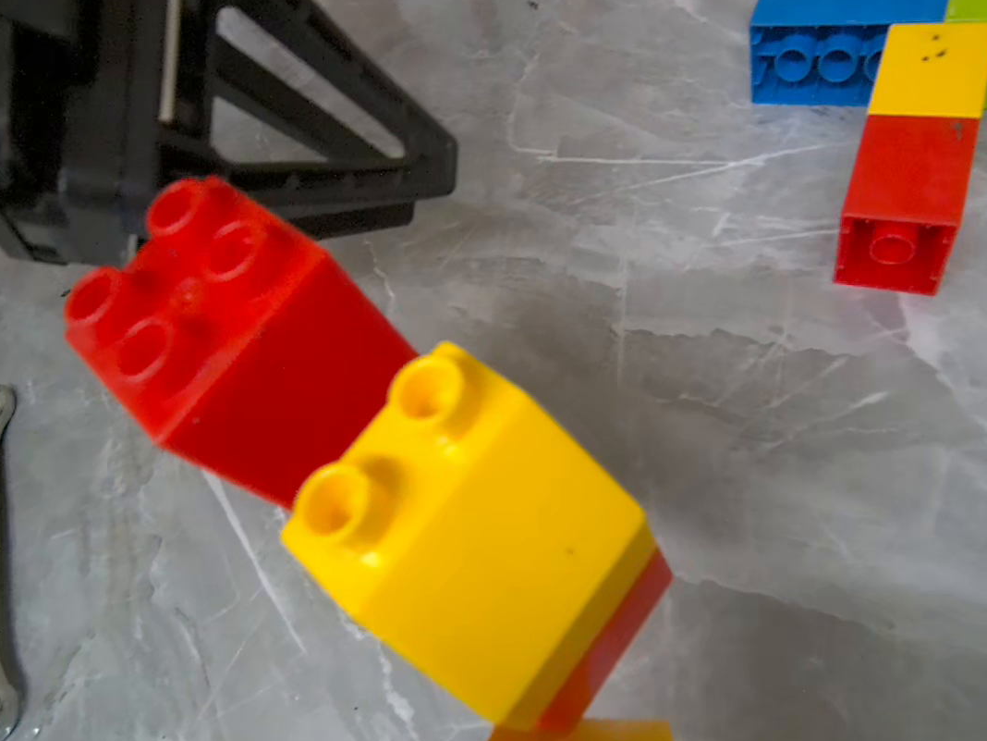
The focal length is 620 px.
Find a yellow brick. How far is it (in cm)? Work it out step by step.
Pixel: (466, 531)
Edge pixels: (354, 441), (600, 630)
Apparent size = sqrt((600 - 354)^2 + (630 - 441)^2) = 310 px
Actual size: about 4.0 cm
Distance from the camera = focal length * actual size / apparent size = 620 * 4.0 / 310 = 8.0 cm
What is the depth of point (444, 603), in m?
0.075
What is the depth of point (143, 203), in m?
0.118
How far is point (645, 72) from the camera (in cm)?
28.1
